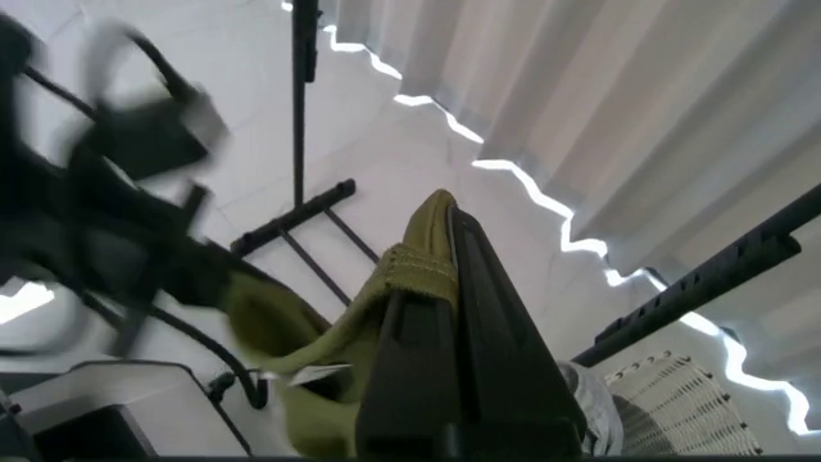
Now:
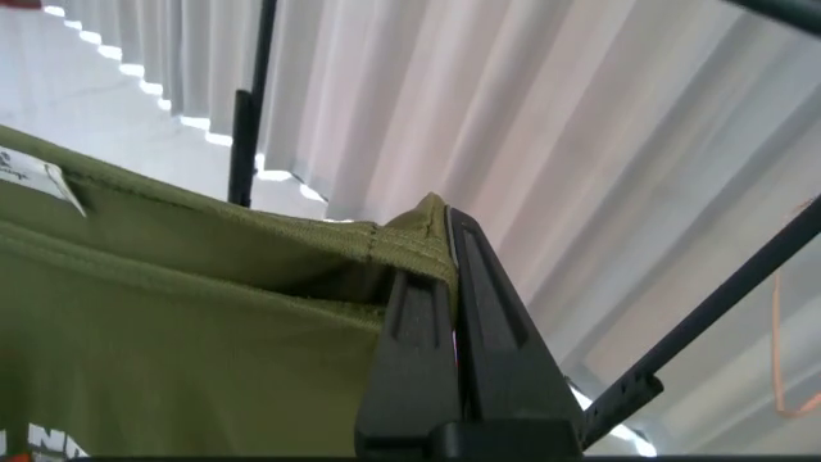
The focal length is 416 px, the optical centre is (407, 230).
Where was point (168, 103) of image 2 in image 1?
out of view
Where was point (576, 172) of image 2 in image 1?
[706, 20]
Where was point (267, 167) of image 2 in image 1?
[339, 37]
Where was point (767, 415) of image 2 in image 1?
out of view
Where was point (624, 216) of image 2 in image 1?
[763, 75]
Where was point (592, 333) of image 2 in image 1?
[692, 219]
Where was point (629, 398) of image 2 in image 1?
[747, 262]
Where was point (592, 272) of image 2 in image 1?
[704, 149]
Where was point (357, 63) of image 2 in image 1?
out of view
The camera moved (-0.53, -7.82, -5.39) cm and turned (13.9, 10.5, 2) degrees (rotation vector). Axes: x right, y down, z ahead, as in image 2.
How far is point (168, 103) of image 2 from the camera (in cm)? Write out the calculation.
Same point in image 1: out of view, so can't triangulate
Estimated depth ≈ 194.2 cm
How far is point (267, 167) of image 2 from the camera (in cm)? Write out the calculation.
Same point in image 1: (339, 37)
Lens distortion: small
Without the rotation = (339, 37) rotated by (-13.9, -10.5, -2) degrees = (261, 147)
Shift in y = 147 − 167 = -20 px
Pixels from centre = 147 − 230 = -83 px
Depth = (focal length × move down − pixels from centre × move ahead) / shift = (416 × (-7.82) − (-83) × (-5.39)) / (-20) = (-3253.12 − 447.37) / (-20) = -3700.49 / (-20) = 185.0 cm
